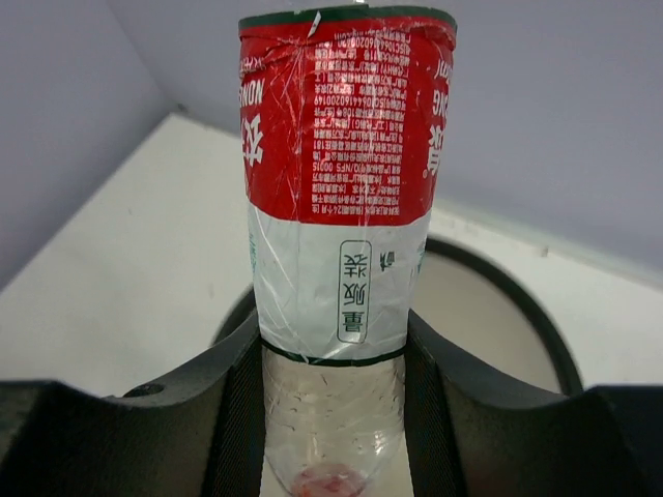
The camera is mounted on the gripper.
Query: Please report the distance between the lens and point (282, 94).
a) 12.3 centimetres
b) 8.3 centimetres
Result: b) 8.3 centimetres
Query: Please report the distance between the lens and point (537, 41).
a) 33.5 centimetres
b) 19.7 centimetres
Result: a) 33.5 centimetres
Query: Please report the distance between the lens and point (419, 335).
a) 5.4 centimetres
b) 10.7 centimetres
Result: b) 10.7 centimetres
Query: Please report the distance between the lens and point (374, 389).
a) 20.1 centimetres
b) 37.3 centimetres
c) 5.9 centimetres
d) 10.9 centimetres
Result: d) 10.9 centimetres
